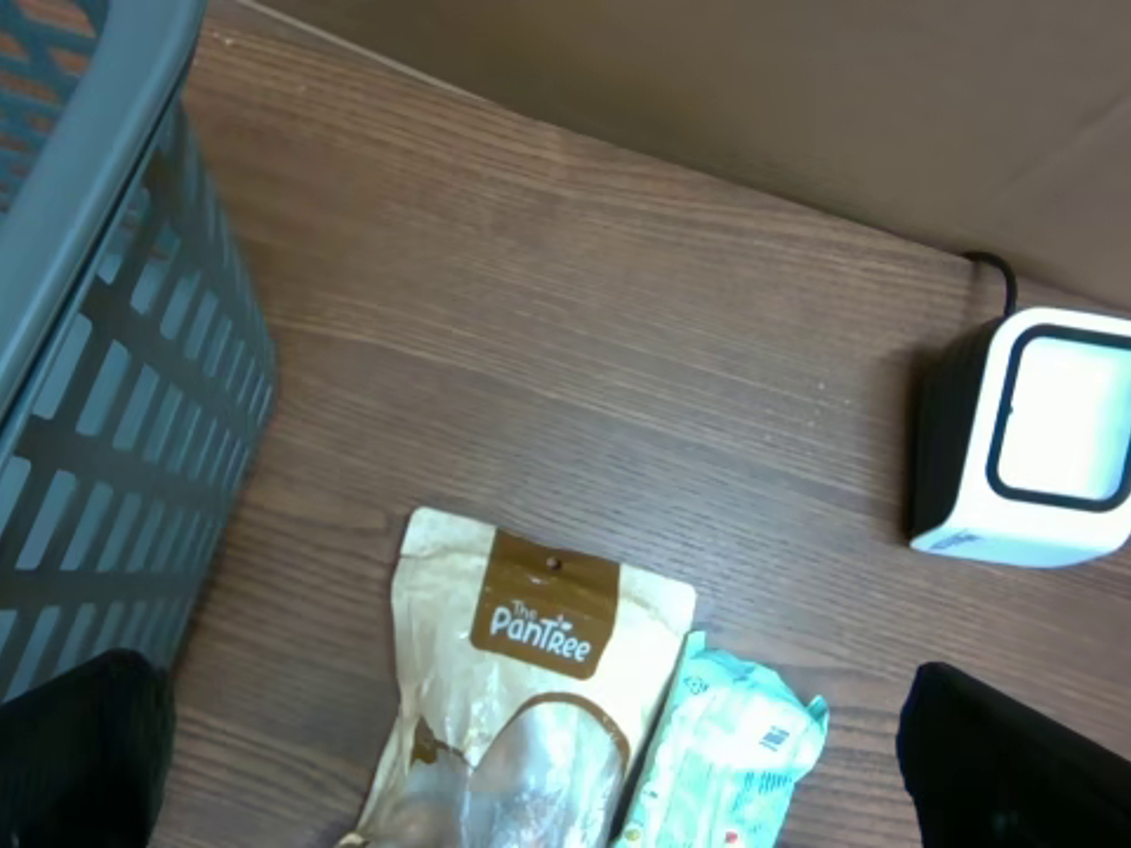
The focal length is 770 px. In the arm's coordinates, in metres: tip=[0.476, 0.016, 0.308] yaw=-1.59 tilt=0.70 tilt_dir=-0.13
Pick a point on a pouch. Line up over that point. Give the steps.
Pouch: pixel (540, 637)
Going straight down, the gripper lands at: (476, 636)
Error right in the image ≈ 0.031 m
Error up in the image ≈ 0.000 m
Image right, in the arm's axes = (cos(yaw), sin(yaw)) = (cos(-1.59), sin(-1.59)) = (-0.019, -1.000)
Image up, in the arm's axes = (-sin(yaw), cos(yaw)) = (1.000, -0.019)
Move = error right × image right + error up × image up = 0.031 × (-0.019, -1.000) + 0.000 × (1.000, -0.019) = (-0.001, -0.031) m
Target = tip + move = (0.476, 0.016) + (-0.001, -0.031) = (0.475, -0.015) m
Length of the move = √((-0.001)² + (-0.031)²) = 0.031 m
Lined up before moving (within 0.02 m)? 0.031 ≥ 0.02, so no
